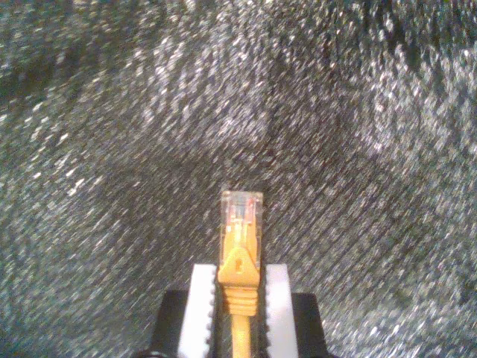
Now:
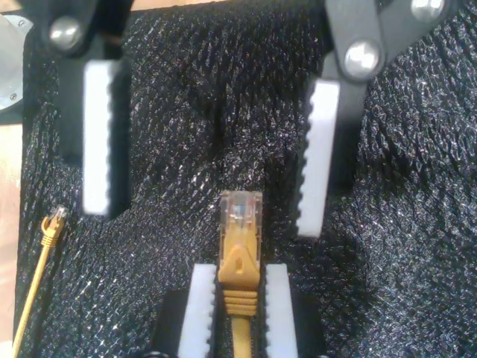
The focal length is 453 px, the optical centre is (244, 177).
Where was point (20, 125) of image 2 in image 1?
out of view
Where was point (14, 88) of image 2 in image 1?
out of view
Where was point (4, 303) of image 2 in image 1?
out of view
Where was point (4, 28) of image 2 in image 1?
out of view
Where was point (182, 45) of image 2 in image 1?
out of view
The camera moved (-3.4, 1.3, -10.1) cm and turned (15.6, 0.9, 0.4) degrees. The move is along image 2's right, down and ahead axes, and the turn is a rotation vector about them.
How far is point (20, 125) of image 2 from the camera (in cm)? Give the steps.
Match in image 1: out of view, so can't triangulate
Depth by eye ≈ 46.4 cm
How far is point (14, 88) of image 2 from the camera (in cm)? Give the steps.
Match in image 1: out of view, so can't triangulate
Depth by eye ≈ 47.3 cm
